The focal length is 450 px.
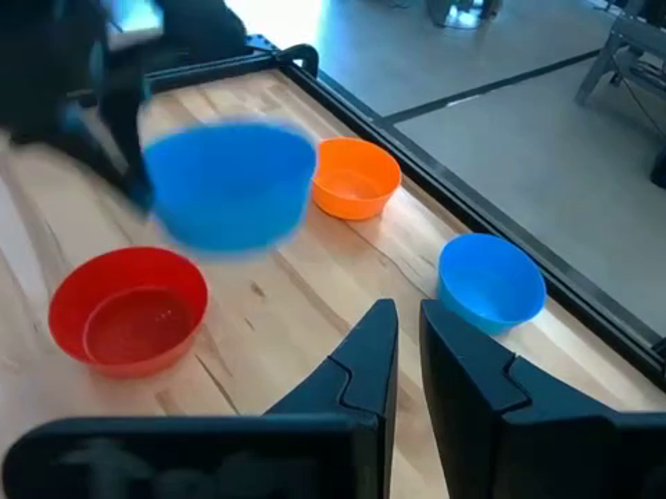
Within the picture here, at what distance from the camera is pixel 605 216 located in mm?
2064

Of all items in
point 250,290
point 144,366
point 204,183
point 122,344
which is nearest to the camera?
point 204,183

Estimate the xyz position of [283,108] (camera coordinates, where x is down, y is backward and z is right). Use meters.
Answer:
(-0.215, -0.698, -0.073)

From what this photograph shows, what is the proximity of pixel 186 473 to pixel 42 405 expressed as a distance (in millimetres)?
413

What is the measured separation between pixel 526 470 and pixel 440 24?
3.68 metres

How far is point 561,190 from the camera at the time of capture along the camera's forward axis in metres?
2.15

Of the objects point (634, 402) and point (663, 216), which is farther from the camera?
point (663, 216)

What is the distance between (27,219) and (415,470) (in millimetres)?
453

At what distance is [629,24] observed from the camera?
2484mm

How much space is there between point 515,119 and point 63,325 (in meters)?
2.62

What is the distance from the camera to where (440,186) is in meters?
0.60

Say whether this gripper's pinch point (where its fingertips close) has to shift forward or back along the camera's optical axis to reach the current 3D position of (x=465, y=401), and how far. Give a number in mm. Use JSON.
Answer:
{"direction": "back", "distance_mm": 34}

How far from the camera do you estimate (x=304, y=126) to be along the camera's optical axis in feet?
2.21

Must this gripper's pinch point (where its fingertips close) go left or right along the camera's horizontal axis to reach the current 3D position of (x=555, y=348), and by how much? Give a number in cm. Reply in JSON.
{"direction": "right", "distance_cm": 22.2}

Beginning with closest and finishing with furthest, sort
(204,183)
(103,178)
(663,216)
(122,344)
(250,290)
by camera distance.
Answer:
1. (103,178)
2. (204,183)
3. (122,344)
4. (250,290)
5. (663,216)

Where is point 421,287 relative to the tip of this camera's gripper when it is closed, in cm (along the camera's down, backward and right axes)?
(2.5, -39.5, 7.9)

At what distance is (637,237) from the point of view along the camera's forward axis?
6.562 feet

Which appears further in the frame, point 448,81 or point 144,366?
point 448,81

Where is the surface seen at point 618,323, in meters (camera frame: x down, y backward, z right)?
(0.086, -0.494, 0.331)

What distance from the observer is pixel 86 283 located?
413 mm

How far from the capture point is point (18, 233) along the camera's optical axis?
478 mm

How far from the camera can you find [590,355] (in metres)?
0.47

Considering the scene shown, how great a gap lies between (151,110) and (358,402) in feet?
2.20

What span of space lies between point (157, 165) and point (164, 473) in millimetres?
285

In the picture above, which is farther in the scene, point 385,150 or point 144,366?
point 385,150

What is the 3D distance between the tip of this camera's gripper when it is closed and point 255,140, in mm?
248

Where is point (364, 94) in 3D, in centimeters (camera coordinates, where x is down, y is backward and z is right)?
(-83.2, -242.1, 17.2)
